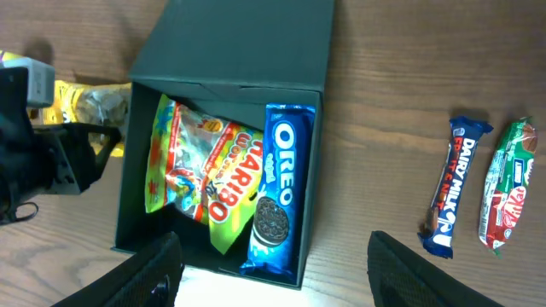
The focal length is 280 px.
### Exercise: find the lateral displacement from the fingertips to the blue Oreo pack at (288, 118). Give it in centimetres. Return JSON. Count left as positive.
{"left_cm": -1.8}

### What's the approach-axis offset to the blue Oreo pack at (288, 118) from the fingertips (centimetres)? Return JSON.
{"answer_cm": 20.8}

